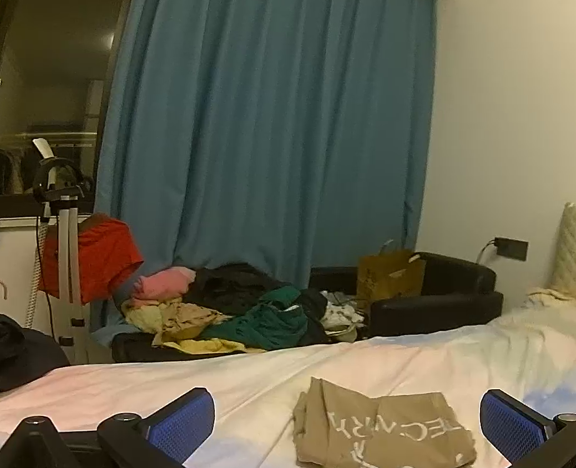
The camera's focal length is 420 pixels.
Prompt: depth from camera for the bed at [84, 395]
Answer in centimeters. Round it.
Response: It's roughly 61cm from the lens.

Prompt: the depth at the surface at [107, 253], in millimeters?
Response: Its depth is about 1308mm.

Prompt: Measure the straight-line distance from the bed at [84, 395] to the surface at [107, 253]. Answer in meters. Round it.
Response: Straight line: 0.78m.

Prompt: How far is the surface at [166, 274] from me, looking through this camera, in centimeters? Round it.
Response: 157cm or so.

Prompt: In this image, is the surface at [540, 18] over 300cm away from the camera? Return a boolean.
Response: False

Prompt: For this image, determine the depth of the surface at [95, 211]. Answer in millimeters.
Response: The surface at [95, 211] sits about 1522mm away.

